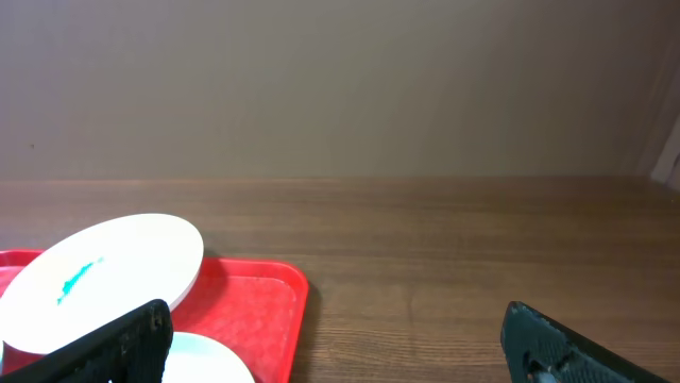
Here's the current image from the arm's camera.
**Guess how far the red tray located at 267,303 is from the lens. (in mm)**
345 mm.

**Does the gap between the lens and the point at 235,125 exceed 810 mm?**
No.

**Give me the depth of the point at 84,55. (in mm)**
547 mm.

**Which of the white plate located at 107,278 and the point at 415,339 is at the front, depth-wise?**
The point at 415,339.

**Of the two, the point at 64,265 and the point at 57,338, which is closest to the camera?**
The point at 57,338.

